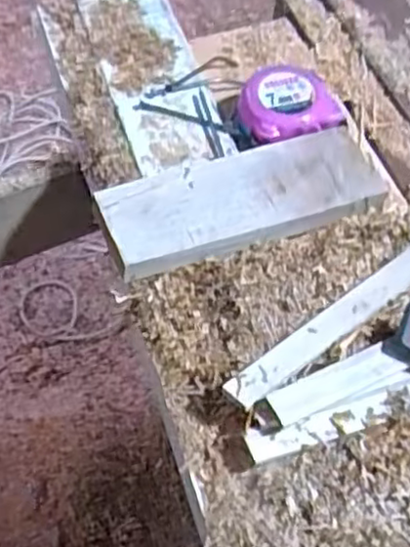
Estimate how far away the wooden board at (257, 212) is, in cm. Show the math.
Opposite edges: (109, 237), (370, 163)
Real size ≈ 22.0 cm
Apparent size = √((370 - 109)² + (237 - 163)²) = 271 px
Focal length ≈ 670 px
Depth = focal length · real size / apparent size = 670 · 22.0 / 271 = 54.4 cm
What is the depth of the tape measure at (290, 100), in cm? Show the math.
Opposite edges: (235, 117), (346, 117)
Real size ≈ 9.9 cm
Apparent size = 346 - 235 = 111 px
Depth = focal length · real size / apparent size = 670 · 9.9 / 111 = 59.8 cm
